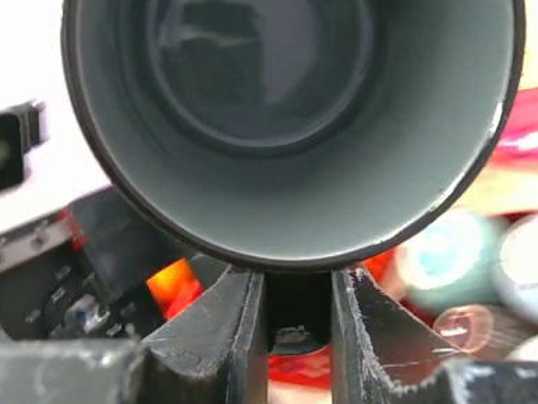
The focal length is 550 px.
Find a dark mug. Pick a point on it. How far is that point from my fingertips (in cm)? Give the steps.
Where the fingertips would meet: at (301, 252), depth ~ 14.9 cm
Dark mug: at (293, 18), depth ~ 14.8 cm
Forward = object depth - fingertip depth = 14.8 - 14.9 = -0.1 cm
Right of the fingertips ~ -0.2 cm
Down from the fingertips ~ -6.3 cm
Straight-line distance = sqrt(forward**2 + right**2 + down**2) = sqrt((-0.1)**2 + (-0.2)**2 + (-6.3)**2) = 6.3 cm
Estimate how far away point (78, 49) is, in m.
0.095
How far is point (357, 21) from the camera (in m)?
0.148
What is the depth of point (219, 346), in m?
0.078
